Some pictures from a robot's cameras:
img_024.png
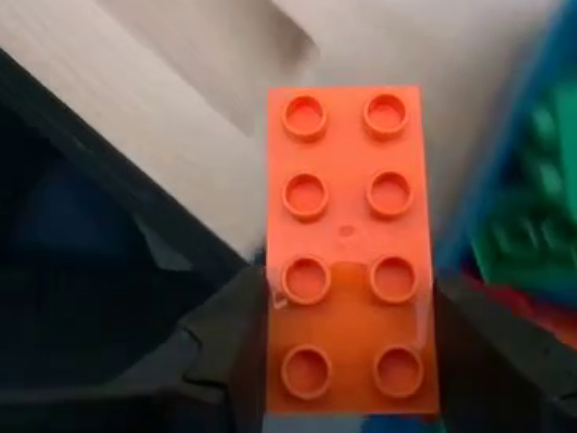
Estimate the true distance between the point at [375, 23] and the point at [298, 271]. 12.3 centimeters
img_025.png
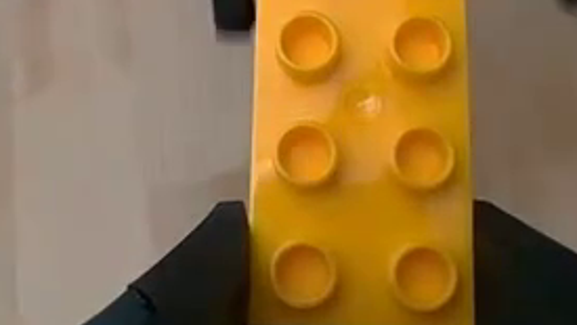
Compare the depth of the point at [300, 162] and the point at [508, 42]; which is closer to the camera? The point at [300, 162]
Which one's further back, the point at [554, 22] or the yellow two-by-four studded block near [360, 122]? The point at [554, 22]
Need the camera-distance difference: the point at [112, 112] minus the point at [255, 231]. 14.1 centimeters
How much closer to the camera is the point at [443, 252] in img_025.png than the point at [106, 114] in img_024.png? 13.6 centimeters
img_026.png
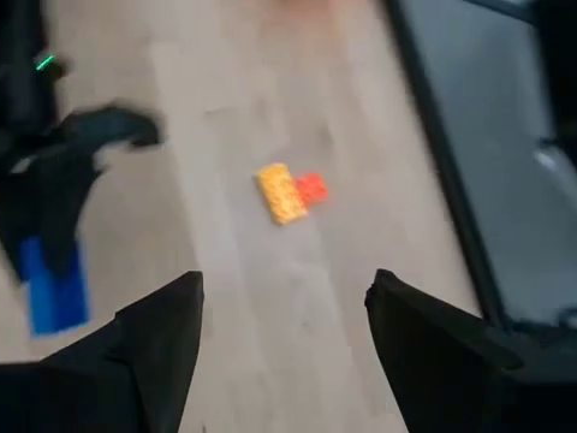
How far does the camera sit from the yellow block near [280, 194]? 43.2 centimeters
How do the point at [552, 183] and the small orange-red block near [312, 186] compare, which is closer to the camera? The small orange-red block near [312, 186]
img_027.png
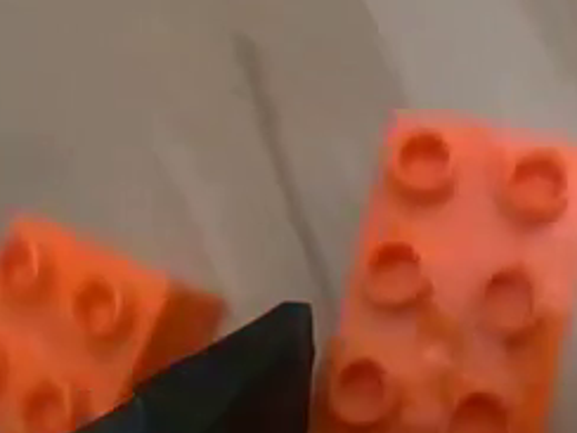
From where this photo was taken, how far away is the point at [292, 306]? 10.3 centimeters
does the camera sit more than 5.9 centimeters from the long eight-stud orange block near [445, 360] Yes
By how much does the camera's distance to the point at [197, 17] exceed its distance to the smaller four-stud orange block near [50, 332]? 2.8 centimeters
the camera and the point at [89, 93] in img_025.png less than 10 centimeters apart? No
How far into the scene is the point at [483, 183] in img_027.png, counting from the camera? 10.5 centimeters
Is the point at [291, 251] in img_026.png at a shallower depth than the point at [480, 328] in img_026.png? No
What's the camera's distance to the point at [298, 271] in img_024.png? 9.9 centimeters
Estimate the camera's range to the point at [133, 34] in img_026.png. 45.4 centimeters
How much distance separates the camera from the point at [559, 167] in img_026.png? 145.3 centimeters
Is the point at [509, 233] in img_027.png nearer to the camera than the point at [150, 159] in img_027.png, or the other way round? The point at [509, 233] in img_027.png
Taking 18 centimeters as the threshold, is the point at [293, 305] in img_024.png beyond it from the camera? No
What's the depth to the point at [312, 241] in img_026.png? 44.8 centimeters
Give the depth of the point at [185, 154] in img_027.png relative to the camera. 14.6 centimeters
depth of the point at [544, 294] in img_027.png 9.8 centimeters
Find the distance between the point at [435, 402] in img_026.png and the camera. 7.8 centimeters
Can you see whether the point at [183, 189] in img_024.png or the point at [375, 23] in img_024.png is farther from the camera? The point at [183, 189] in img_024.png
